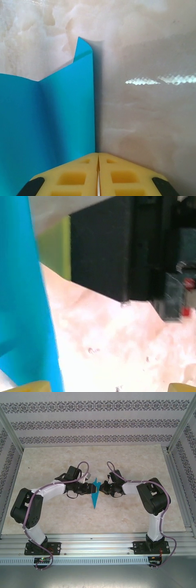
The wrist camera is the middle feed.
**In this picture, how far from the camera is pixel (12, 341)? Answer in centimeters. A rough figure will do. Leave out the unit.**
15

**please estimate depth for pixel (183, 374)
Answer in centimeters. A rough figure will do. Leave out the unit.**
30

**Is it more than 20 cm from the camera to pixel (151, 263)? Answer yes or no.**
no

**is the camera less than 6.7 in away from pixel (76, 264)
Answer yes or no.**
yes

